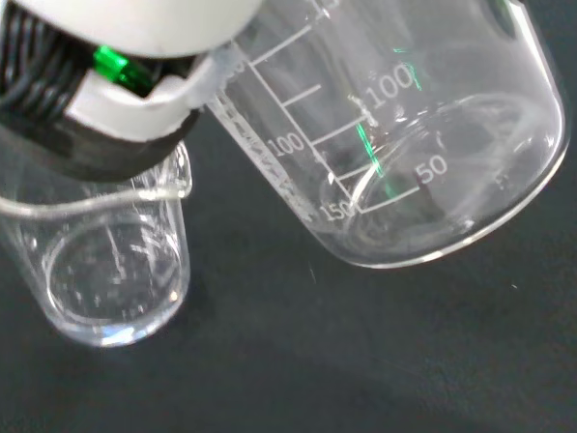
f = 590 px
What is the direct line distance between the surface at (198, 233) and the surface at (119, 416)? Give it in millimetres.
92 mm
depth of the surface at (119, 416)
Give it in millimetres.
238 mm
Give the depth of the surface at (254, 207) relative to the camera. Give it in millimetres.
302 mm
